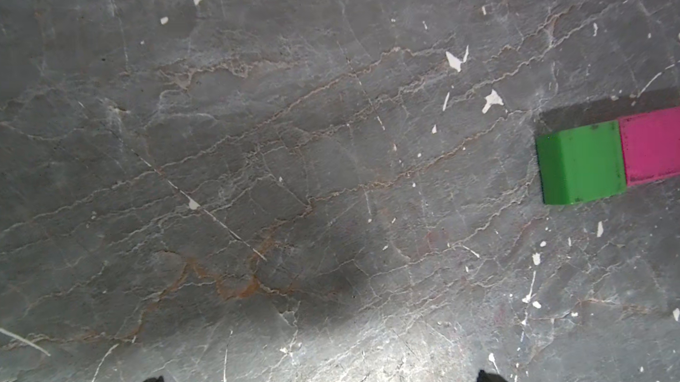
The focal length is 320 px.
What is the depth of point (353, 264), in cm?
14.0
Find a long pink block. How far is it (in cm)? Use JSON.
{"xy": [674, 141], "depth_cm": 14.4}
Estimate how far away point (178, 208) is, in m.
0.13
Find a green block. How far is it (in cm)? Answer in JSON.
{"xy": [582, 167], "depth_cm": 13.8}
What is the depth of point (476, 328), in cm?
14.9
